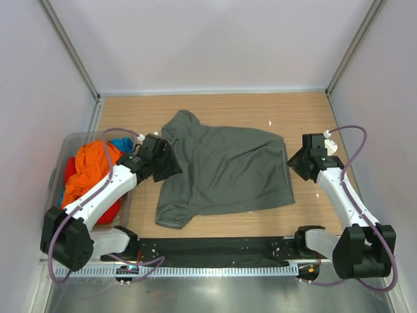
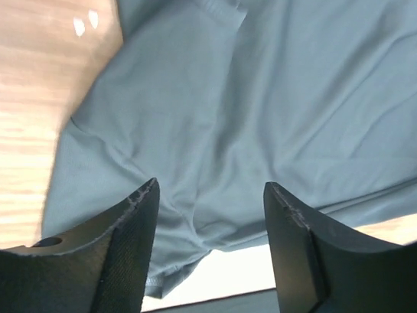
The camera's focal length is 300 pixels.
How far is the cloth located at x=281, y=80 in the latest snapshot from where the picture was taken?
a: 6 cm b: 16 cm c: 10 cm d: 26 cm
d: 26 cm
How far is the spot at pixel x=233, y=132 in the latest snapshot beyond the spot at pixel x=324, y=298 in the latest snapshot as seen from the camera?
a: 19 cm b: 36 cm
a: 19 cm
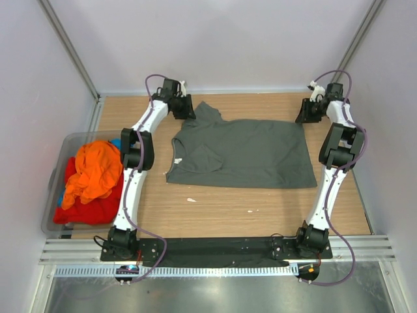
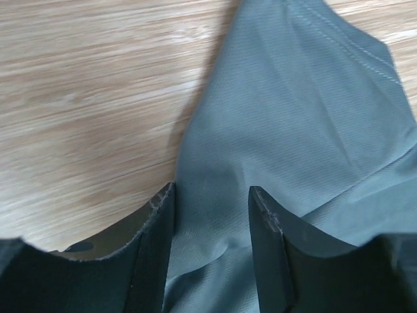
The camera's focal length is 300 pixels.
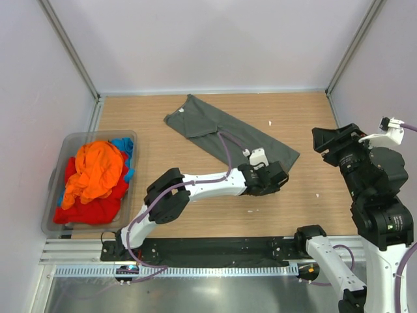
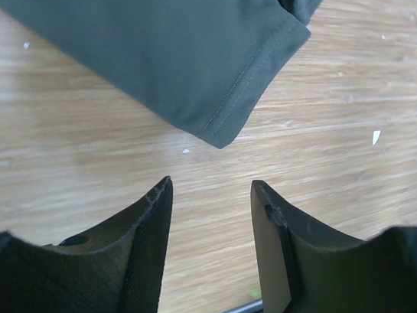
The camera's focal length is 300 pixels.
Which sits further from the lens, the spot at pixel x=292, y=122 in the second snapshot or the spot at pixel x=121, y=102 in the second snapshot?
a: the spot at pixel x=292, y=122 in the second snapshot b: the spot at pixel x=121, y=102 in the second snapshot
a: the spot at pixel x=292, y=122 in the second snapshot
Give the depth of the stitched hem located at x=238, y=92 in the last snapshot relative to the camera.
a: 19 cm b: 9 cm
a: 19 cm
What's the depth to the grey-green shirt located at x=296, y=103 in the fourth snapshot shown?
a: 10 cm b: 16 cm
b: 16 cm
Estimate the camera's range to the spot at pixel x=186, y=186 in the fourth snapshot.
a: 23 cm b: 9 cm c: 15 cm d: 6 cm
c: 15 cm
